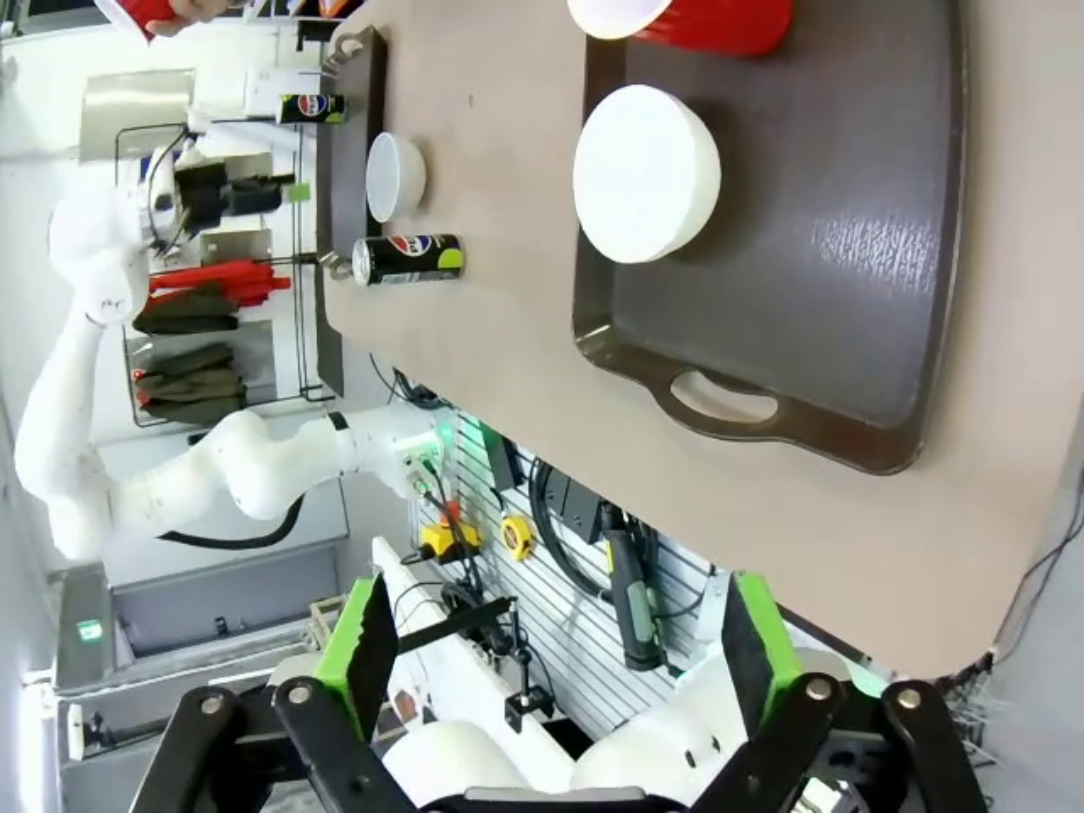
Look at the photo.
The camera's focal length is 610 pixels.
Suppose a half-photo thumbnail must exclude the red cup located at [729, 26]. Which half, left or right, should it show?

left

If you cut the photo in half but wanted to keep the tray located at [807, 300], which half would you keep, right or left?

right

